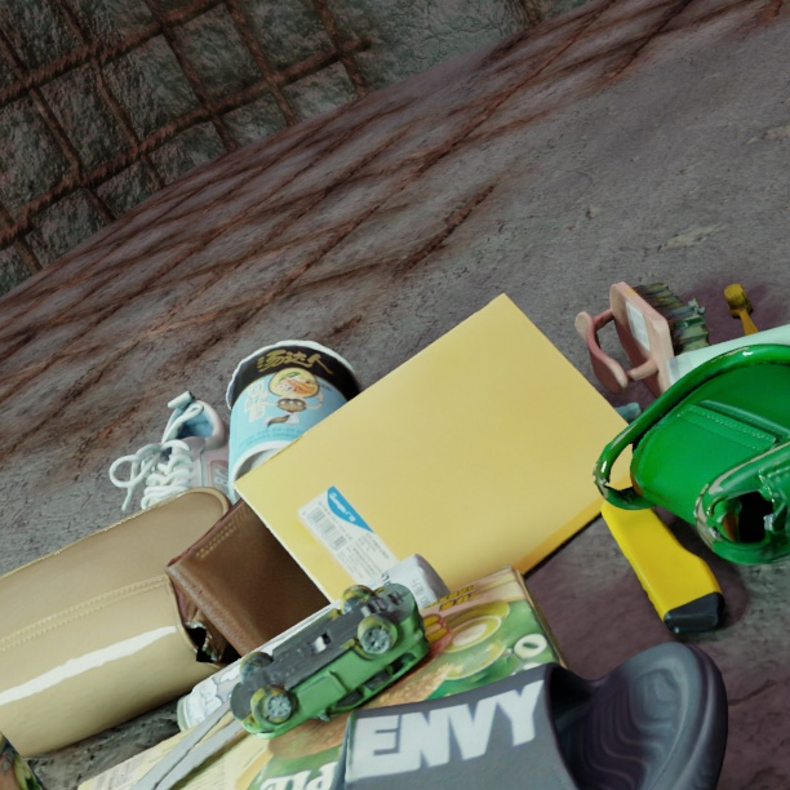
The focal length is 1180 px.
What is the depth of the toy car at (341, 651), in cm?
50.9
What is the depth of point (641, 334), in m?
0.763
